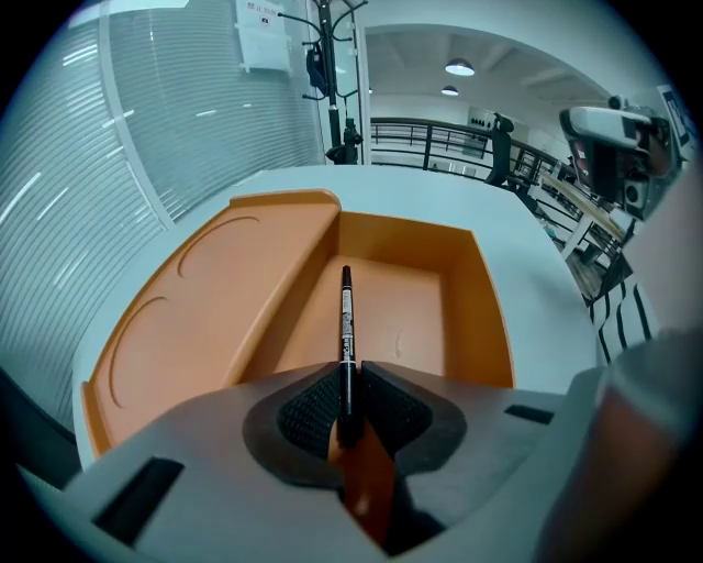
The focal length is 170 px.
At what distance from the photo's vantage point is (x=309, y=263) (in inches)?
4.36

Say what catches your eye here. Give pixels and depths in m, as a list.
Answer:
- box (406, 320): 0.136 m
- black pen (346, 313): 0.131 m

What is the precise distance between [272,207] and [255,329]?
129mm

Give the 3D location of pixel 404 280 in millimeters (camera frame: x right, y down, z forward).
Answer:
(55, -2, 162)

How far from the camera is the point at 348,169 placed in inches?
18.40

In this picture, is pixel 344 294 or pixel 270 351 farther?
pixel 344 294

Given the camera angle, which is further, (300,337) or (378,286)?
(378,286)

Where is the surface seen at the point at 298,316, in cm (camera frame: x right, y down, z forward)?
(-4.1, 2.7, 12.9)

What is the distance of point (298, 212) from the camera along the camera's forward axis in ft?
0.442

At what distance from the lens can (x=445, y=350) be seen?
0.383 feet

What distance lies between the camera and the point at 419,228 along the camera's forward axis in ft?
0.452

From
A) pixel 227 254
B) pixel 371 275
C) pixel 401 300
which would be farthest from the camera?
pixel 371 275

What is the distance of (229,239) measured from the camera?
0.122 meters

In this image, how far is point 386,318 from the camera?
13.9 centimetres

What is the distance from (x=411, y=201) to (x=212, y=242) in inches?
12.26

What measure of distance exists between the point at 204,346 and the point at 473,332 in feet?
0.524

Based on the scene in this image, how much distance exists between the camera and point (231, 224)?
0.453 feet

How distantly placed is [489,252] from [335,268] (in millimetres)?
203
